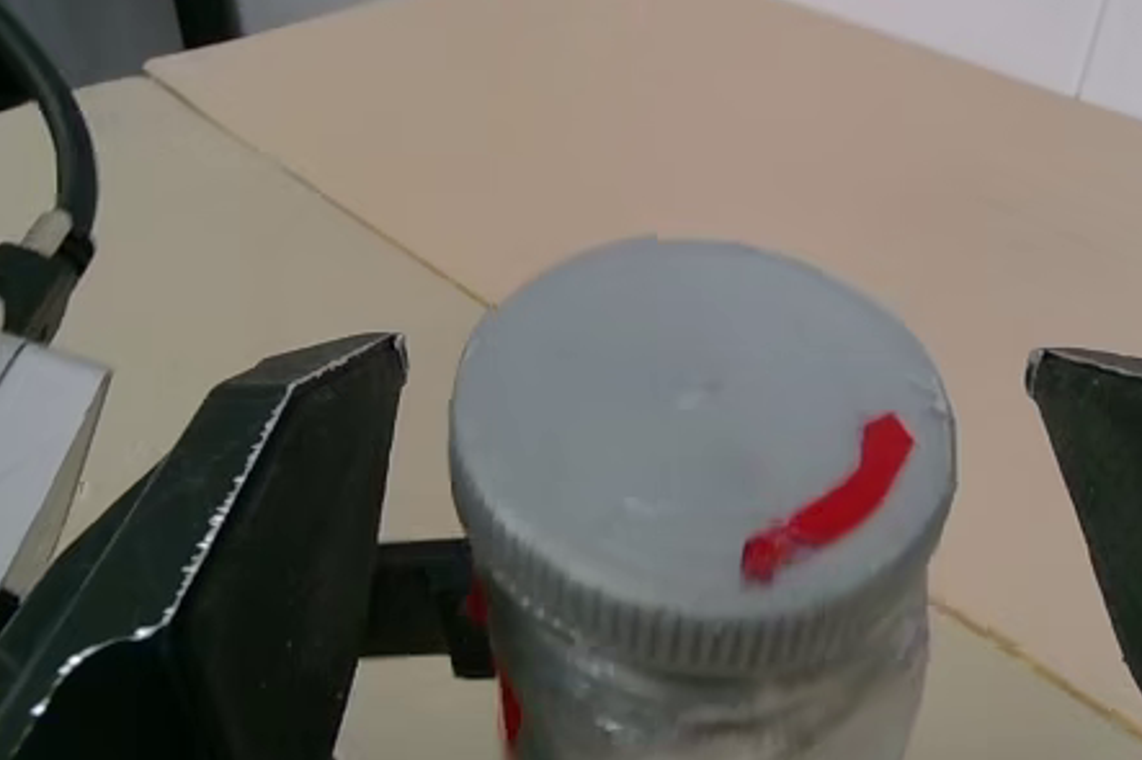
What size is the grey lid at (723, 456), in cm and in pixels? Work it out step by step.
Real size ≈ 4.0 cm
Edge pixels: (452, 456), (952, 456)
Size in the image = 952 - 452 = 500 px
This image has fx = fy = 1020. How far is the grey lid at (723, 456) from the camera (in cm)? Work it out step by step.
Depth = focal length × real size / size in the image = 1020 × 4.0 / 500 = 8.2 cm
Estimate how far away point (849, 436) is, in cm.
8.1
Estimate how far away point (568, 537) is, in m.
0.071
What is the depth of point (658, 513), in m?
0.073
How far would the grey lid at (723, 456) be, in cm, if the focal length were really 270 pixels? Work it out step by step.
Depth = focal length × real size / size in the image = 270 × 4.0 / 500 = 2.2 cm
